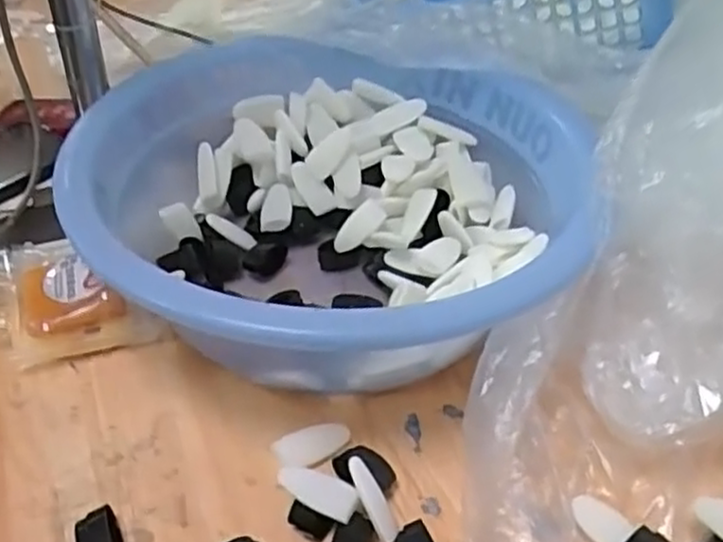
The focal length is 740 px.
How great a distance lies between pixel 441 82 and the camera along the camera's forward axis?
0.607 meters

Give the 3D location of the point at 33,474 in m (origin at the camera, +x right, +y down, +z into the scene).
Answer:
(-0.188, 0.117, 0.415)

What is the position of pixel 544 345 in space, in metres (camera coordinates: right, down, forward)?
(0.094, 0.039, 0.384)

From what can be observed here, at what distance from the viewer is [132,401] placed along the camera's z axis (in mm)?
458

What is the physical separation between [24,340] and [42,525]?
0.127 meters

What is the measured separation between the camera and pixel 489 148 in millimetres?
594

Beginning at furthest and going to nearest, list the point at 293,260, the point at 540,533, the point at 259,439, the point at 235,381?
the point at 293,260, the point at 235,381, the point at 259,439, the point at 540,533

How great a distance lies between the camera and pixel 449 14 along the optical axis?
2.009 ft

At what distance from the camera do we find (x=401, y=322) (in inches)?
13.95

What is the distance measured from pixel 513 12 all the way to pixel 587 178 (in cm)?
21.2

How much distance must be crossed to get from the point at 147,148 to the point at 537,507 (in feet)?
1.272

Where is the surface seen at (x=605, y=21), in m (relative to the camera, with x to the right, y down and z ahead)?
(0.189, -0.194, 0.590)

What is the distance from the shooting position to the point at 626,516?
1.310 ft

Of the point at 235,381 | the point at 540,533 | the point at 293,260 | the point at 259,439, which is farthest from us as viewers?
the point at 293,260

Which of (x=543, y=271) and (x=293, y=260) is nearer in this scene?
(x=543, y=271)

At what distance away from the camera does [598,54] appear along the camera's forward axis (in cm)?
56.4

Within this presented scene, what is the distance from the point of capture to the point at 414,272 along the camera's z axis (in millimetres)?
516

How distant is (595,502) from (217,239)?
316 mm

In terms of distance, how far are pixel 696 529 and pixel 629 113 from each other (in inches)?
9.23

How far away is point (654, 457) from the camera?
0.430 m

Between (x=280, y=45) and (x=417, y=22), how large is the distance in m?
0.112

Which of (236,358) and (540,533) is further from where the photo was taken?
(236,358)

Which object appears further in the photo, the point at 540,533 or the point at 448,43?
the point at 448,43
